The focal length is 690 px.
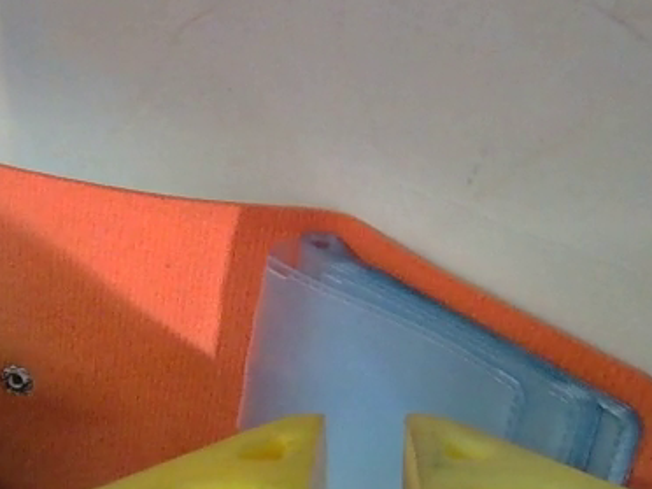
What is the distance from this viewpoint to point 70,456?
167 mm

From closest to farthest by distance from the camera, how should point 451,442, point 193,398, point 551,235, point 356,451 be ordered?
point 451,442 → point 551,235 → point 356,451 → point 193,398

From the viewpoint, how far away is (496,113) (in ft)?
0.356

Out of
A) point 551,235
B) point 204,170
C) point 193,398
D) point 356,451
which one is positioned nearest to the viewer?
point 551,235

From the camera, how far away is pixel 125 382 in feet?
0.513

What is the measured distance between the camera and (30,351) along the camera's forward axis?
0.158 meters

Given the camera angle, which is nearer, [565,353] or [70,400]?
[565,353]

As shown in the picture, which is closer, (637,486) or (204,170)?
(637,486)

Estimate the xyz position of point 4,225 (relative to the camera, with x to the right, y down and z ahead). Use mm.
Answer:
(-67, -4, 146)

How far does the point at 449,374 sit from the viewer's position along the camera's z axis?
116mm

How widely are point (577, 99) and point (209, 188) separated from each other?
0.337 ft

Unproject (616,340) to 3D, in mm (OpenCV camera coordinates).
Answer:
(43, 14, 101)

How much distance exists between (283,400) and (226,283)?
27 millimetres

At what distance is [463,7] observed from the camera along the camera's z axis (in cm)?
10.9

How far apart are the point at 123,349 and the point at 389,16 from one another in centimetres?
9.0

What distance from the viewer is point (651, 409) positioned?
0.322 feet

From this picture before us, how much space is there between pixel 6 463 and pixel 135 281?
2.55 inches

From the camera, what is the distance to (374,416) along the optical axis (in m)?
0.129

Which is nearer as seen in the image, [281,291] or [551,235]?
[551,235]

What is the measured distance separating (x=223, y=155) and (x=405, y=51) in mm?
64

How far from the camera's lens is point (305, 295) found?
0.442 ft

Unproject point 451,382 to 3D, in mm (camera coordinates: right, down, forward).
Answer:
(21, 23, 116)

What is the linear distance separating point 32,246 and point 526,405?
0.104 m
